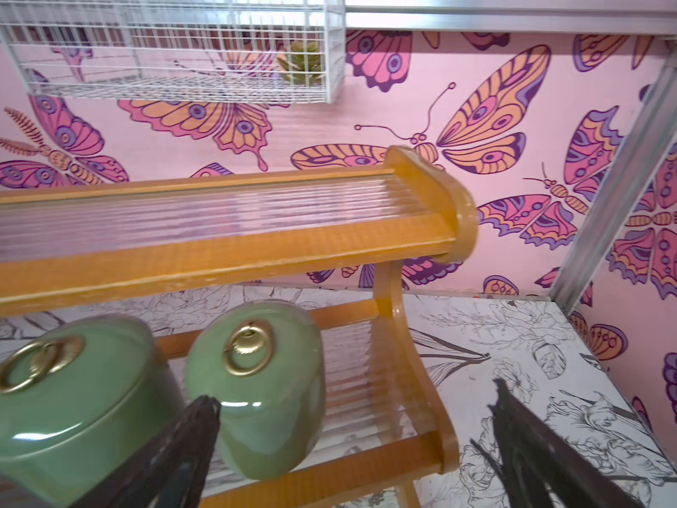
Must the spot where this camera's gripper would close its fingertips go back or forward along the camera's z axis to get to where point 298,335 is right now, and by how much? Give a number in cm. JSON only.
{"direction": "forward", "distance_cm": 6.5}

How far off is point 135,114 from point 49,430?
0.451m

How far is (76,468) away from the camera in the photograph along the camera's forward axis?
14.6 centimetres

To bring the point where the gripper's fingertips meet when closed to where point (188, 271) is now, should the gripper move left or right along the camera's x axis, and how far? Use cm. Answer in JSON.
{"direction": "left", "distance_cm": 6.6}

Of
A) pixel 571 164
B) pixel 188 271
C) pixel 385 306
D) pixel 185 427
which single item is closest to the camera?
pixel 185 427

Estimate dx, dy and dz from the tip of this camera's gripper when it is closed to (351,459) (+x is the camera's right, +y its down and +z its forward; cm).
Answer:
(0.3, 7.6, 9.2)

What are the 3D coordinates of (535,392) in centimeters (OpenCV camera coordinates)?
(26.9, 17.6, 37.7)

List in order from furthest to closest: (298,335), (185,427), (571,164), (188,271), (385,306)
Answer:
(571,164), (385,306), (298,335), (188,271), (185,427)

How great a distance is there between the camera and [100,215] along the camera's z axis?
0.528 feet

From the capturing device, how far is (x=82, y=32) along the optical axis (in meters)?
0.395

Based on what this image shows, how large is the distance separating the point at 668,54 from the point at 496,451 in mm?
516

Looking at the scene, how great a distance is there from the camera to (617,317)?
0.430m

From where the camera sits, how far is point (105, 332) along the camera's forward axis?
16.5cm

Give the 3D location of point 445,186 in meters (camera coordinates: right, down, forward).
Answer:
(0.055, -0.032, 0.142)

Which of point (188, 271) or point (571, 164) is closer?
point (188, 271)

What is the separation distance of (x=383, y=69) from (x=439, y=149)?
136mm

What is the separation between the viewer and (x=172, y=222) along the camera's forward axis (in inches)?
6.09

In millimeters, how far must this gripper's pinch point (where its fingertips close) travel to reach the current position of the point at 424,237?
80

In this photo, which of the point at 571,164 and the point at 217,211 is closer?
the point at 217,211

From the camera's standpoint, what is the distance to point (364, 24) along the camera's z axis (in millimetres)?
332

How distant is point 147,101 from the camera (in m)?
0.436

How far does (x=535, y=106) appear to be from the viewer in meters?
0.390

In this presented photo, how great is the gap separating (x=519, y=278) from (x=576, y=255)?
0.098m

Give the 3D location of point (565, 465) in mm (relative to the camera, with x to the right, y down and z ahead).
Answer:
(52, 45, 63)

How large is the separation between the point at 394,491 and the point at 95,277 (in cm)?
32.9

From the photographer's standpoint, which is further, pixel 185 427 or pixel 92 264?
pixel 92 264
